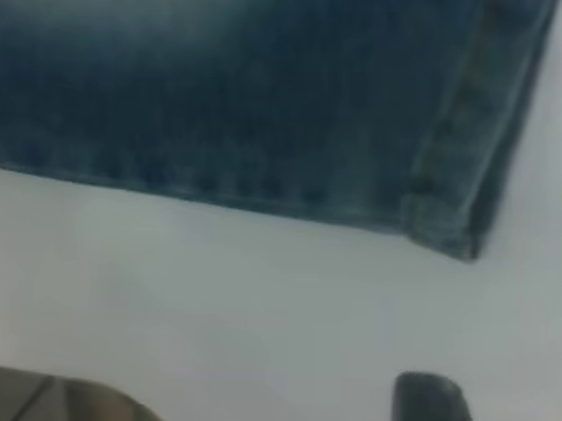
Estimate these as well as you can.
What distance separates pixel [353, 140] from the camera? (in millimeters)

295

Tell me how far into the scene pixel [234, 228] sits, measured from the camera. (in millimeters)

325

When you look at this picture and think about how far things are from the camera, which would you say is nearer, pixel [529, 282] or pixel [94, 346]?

pixel [529, 282]

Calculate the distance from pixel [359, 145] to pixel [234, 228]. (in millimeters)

55

